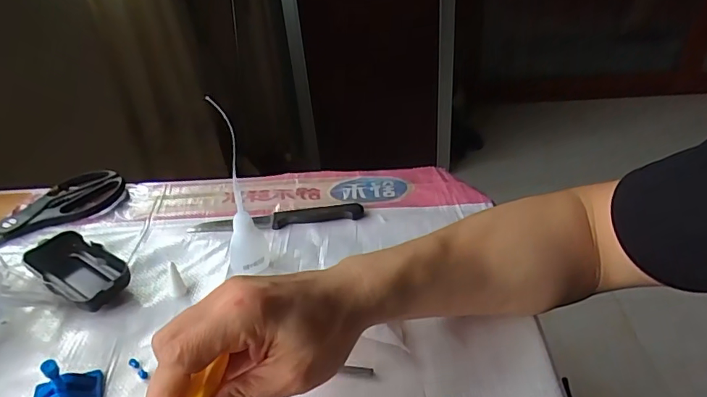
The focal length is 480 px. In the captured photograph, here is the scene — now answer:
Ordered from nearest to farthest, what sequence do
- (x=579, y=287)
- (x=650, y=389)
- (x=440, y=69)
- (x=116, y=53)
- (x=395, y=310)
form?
(x=395, y=310) → (x=579, y=287) → (x=650, y=389) → (x=116, y=53) → (x=440, y=69)

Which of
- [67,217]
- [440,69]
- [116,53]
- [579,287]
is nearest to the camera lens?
[579,287]

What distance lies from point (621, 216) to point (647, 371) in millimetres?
1027

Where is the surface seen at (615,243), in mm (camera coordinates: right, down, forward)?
(198, 34, 364)

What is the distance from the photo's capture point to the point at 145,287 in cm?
44.3

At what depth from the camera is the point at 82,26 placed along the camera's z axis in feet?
4.199

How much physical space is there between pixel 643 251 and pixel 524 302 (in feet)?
0.302

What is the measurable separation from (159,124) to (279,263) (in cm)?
126.2

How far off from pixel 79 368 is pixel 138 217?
0.194 metres

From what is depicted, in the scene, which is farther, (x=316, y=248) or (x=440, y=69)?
(x=440, y=69)

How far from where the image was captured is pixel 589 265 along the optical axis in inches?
14.73

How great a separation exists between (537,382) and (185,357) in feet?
0.773

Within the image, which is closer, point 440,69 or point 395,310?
point 395,310

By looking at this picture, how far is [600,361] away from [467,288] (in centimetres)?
105.0

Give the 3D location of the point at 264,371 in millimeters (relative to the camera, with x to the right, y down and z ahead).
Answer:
(-50, 96, 268)

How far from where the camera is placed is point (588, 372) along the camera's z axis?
3.898ft

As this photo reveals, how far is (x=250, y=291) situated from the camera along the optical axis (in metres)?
0.262

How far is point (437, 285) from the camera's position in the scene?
1.088 feet

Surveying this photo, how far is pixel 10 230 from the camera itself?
0.516 metres

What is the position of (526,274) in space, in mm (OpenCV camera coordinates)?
(126, 56, 351)

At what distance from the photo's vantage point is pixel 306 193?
1.803 ft

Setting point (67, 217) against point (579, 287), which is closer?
point (579, 287)

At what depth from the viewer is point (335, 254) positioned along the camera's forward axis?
18.14 inches
